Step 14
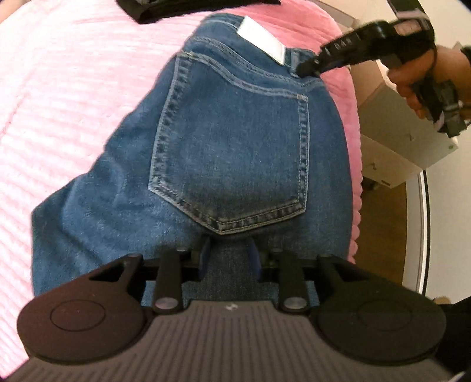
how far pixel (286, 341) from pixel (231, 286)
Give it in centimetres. 8.8 centimeters
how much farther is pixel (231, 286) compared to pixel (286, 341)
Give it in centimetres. 8.4 centimeters
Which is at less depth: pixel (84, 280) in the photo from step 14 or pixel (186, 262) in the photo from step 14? pixel (84, 280) in the photo from step 14
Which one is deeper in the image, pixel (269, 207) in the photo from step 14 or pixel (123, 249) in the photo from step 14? pixel (269, 207) in the photo from step 14
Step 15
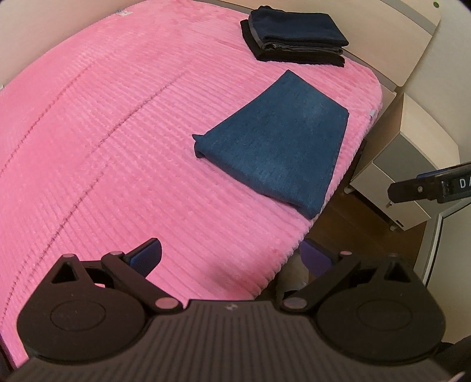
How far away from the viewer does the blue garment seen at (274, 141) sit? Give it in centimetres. 42.4 centimeters
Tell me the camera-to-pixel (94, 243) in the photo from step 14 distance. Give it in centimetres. 12.2 centimeters
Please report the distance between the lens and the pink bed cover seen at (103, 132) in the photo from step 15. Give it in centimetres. 43.1 centimeters
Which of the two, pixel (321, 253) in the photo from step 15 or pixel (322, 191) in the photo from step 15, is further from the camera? pixel (322, 191) in the photo from step 15
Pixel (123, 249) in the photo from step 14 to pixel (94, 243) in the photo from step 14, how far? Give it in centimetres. 2.4 centimeters
